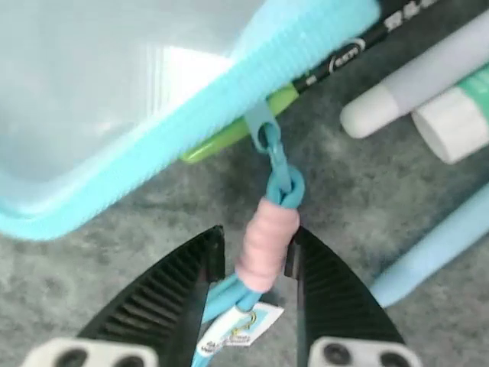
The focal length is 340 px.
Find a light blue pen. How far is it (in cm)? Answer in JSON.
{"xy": [435, 253], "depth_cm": 12.5}
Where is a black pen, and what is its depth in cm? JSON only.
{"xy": [344, 57], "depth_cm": 10.0}
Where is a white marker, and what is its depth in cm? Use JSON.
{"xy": [428, 84], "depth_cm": 10.1}
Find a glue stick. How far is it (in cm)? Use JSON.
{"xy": [458, 115], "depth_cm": 10.0}
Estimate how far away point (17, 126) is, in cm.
11.7
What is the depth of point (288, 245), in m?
0.118
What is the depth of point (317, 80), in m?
0.103
